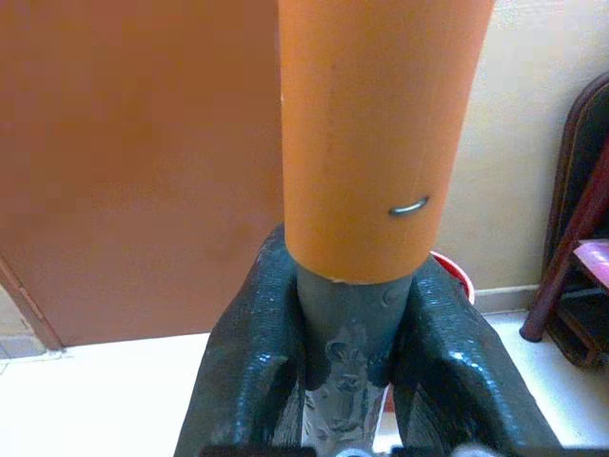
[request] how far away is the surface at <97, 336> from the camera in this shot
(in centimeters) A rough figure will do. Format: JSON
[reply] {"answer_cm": 96}
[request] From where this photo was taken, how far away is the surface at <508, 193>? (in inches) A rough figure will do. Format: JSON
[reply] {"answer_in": 34}
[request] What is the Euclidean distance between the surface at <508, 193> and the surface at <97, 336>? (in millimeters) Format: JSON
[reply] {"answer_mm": 1042}
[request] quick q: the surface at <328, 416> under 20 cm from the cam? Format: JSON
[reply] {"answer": true}
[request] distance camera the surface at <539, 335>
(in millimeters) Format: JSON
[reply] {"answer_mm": 947}
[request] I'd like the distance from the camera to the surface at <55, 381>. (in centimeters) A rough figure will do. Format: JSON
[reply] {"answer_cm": 91}
